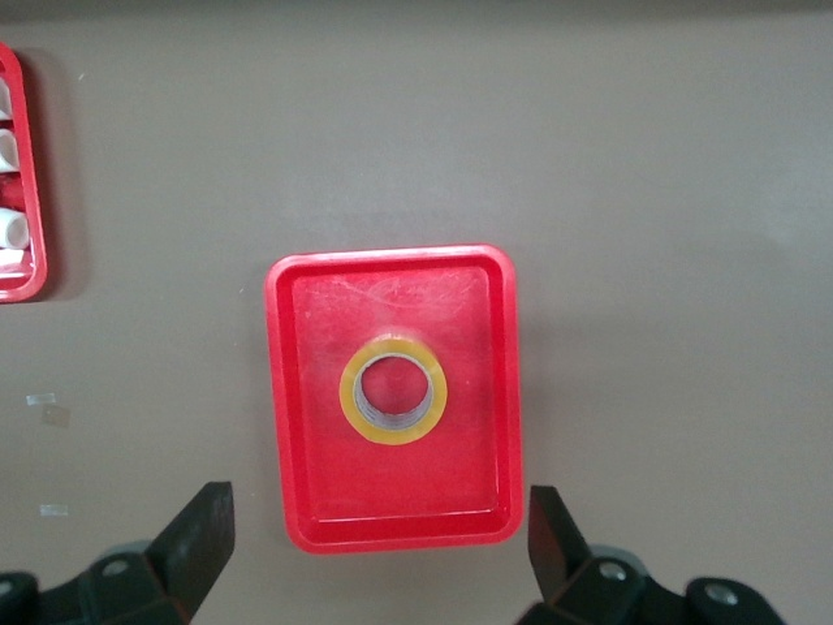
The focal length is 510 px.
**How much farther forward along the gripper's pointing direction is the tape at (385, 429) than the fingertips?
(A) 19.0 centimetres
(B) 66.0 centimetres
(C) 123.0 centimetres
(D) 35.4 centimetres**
(D)

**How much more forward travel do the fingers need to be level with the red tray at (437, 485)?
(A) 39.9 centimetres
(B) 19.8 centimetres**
(A)

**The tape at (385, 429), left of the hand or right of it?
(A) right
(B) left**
(B)

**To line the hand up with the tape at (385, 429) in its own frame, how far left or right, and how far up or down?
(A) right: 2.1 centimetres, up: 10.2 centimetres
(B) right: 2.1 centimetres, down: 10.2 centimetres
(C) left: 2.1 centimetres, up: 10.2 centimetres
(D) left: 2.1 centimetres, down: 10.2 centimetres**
(D)

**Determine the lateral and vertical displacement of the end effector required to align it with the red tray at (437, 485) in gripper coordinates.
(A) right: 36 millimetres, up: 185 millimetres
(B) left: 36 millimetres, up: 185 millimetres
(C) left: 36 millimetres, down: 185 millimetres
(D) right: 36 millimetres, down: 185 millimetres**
(D)

